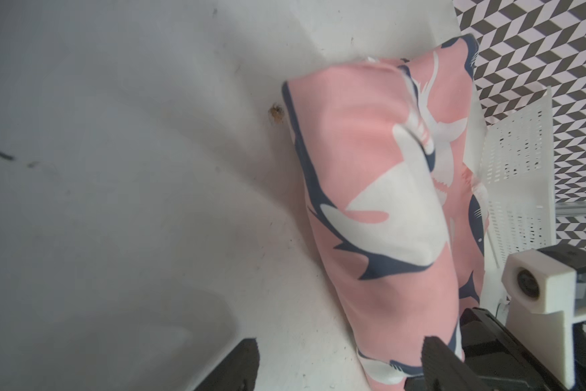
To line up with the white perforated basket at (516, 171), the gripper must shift right.
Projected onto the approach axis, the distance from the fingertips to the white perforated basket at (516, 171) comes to 301 millimetres.
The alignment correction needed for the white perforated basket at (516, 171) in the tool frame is 327 millimetres right and 27 millimetres down.
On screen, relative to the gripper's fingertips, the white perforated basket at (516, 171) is higher.
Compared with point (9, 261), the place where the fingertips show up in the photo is lower.
